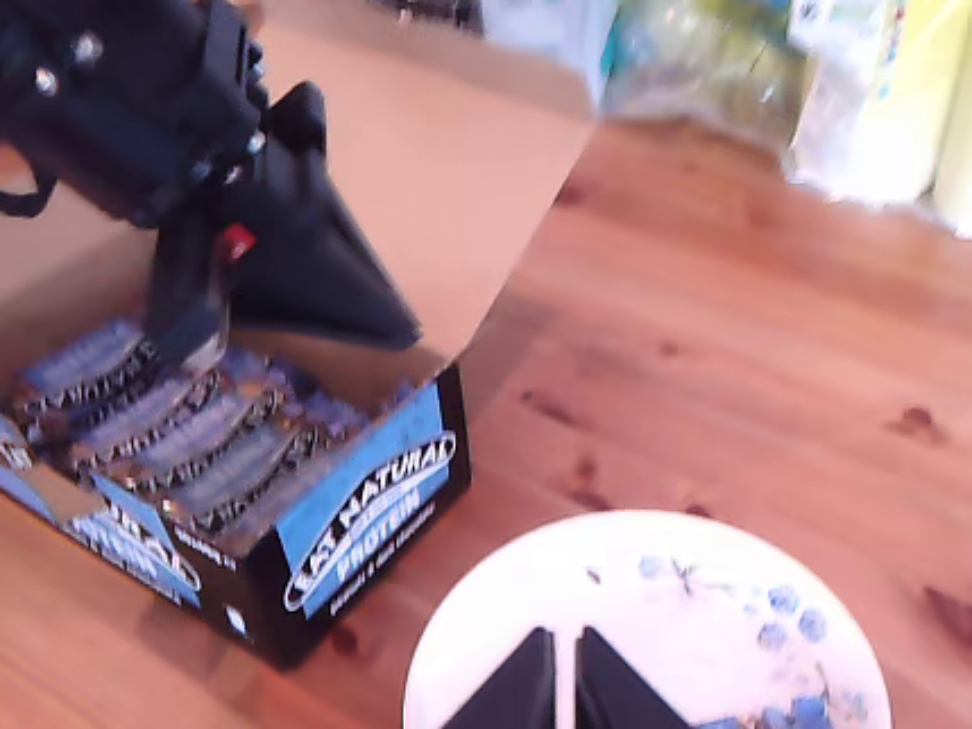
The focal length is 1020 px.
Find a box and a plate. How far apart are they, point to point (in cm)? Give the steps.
Box: pixel (458, 134), depth ≈ 52.6 cm
Plate: pixel (717, 614), depth ≈ 46.8 cm
Gap in the image plane ≈ 26.7 cm
Depth gap = 52.6 - 46.8 = 5.8 cm
Distance = √(gap in the image plane² + depth gap²) = √(26.7² + 5.8²) = 27.3 cm
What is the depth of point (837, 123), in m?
0.69
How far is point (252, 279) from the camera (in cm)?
30.4
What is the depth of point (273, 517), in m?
0.49
